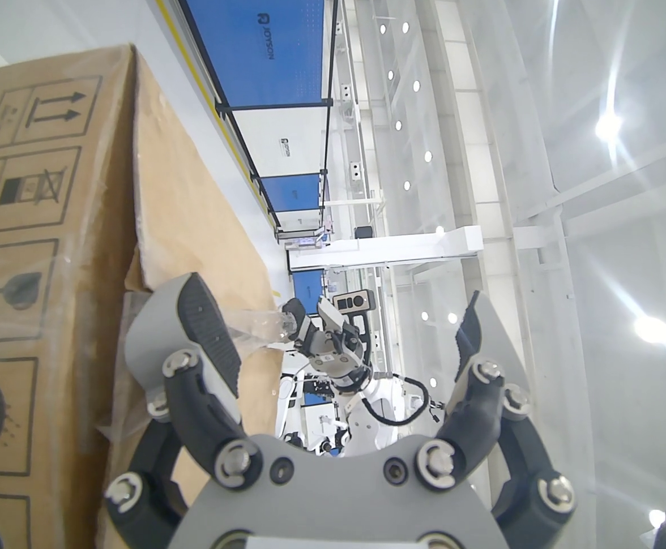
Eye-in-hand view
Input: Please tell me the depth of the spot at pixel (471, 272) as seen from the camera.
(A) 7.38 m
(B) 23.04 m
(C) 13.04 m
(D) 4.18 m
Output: (A)
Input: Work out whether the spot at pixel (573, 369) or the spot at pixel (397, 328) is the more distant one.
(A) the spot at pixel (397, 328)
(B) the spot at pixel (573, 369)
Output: (A)
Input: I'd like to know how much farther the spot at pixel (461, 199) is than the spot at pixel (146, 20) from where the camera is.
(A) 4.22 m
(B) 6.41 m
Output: (B)
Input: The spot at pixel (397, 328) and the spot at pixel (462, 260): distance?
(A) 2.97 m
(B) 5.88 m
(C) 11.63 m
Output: (A)
